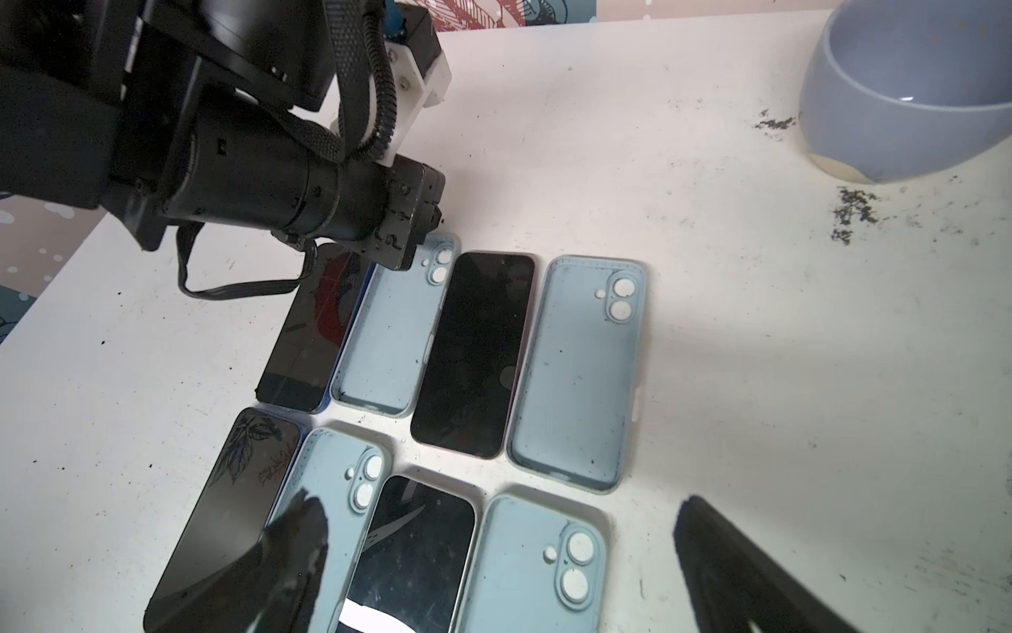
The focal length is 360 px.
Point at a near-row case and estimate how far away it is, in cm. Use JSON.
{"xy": [531, 565], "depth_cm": 21.1}
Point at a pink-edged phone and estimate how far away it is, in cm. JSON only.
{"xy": [473, 351], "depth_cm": 27.1}
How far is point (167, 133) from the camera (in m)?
0.13
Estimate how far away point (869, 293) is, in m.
0.23
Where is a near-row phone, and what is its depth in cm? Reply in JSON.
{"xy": [410, 553], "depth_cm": 22.3}
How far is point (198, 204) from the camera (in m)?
0.14
